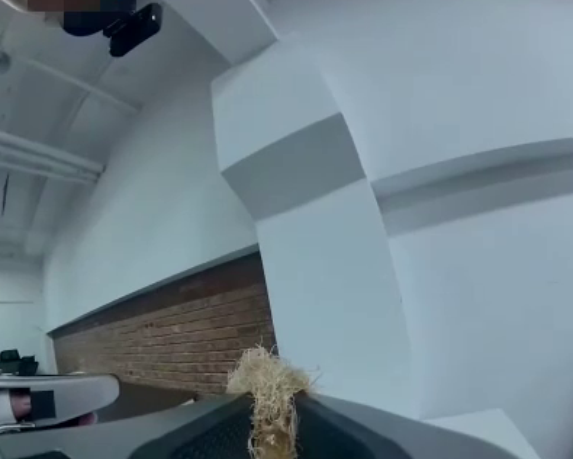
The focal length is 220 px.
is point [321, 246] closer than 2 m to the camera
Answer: Yep.
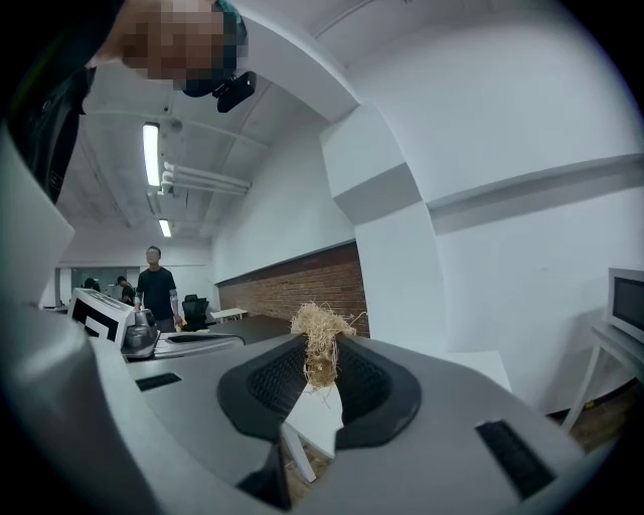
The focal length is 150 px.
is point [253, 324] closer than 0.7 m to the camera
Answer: Nope.
